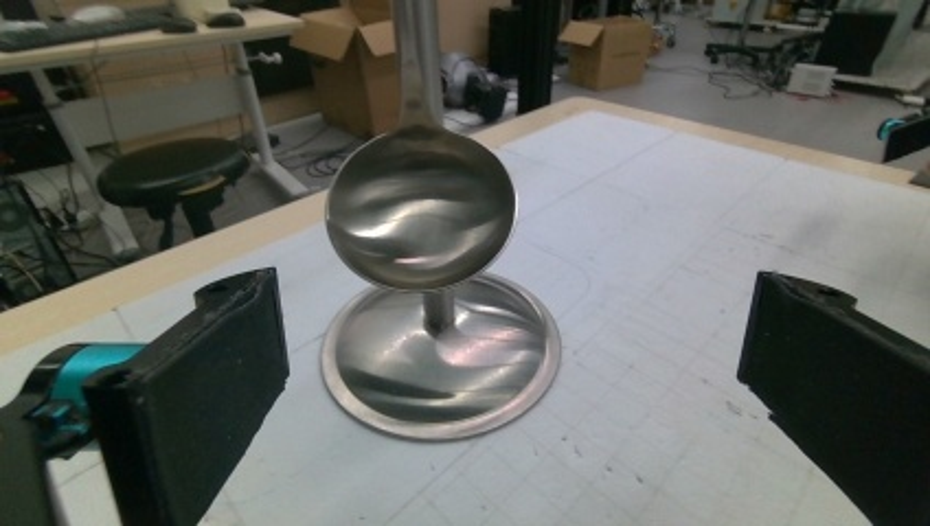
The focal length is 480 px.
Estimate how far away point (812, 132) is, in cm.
235.3
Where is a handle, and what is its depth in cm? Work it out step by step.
Position in the image: (424, 38)
Opposite edges: (400, 64), (440, 62)
Size in pixels = √((440 − 400)² + (64 − 62)²) = 40 px
True size ≈ 1.8 cm
Distance from the camera = focal length × true size / size in pixels = 480 × 1.8 / 40 = 21.6 cm
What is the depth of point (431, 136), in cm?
18.1
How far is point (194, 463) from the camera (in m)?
0.06
